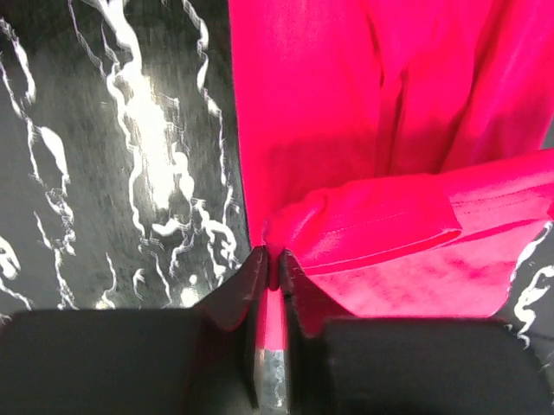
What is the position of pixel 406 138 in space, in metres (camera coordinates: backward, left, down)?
(-0.196, -0.075, -0.042)

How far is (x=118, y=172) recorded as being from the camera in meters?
0.200

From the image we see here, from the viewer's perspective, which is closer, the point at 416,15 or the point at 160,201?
the point at 416,15

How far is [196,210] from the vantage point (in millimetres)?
219

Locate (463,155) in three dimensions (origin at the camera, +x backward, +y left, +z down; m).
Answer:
(-0.198, -0.109, -0.033)

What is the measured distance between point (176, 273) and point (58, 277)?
8.0 cm

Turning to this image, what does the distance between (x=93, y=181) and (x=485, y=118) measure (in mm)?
232

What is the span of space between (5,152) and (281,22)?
0.167 metres

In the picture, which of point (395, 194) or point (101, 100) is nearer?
point (395, 194)

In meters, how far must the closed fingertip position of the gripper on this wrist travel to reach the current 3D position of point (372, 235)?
0.044

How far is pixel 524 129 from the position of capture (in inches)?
8.04

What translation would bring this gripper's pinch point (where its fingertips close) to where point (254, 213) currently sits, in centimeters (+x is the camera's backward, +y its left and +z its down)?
(-6.6, 1.3, -1.7)

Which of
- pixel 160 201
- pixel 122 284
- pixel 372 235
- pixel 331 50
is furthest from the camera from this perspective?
pixel 122 284

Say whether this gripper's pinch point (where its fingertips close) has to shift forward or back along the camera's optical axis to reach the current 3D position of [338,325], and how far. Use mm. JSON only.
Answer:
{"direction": "back", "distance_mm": 109}

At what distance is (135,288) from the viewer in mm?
246

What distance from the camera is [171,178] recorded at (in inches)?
8.10

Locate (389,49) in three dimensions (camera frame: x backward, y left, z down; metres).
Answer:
(-0.173, -0.058, -0.083)

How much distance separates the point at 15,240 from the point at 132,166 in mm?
96

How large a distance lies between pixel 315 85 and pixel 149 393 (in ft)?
0.549

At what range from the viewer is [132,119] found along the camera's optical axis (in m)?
0.186

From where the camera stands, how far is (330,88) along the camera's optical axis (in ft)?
0.586

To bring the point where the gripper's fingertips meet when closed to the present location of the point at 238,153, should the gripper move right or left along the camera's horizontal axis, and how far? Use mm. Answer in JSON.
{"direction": "left", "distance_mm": 22}

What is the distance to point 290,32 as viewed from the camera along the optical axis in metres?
0.164

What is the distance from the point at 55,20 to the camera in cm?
15.8

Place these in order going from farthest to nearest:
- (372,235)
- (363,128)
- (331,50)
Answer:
1. (363,128)
2. (331,50)
3. (372,235)

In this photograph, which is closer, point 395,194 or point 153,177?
point 395,194

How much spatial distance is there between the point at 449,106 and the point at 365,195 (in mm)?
86
